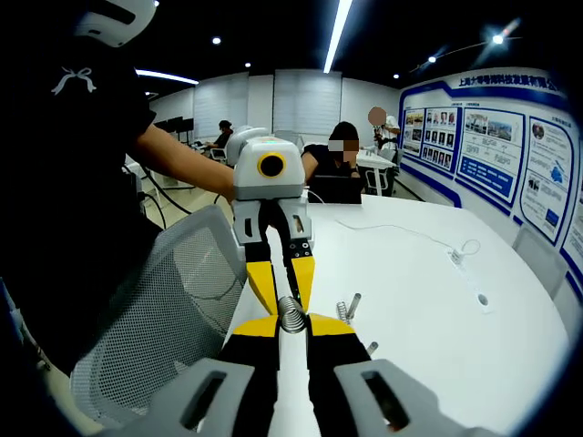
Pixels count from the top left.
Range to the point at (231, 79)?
371 cm.

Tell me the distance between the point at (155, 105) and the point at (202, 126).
223 cm

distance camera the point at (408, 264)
That's 43 cm.

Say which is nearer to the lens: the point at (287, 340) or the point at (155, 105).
the point at (287, 340)

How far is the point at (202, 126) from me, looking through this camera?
Its depth is about 431 cm.

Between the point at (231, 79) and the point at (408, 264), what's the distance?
approx 544 cm

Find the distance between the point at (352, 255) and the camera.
47 cm or so.

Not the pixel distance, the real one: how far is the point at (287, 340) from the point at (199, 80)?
Around 604 cm.

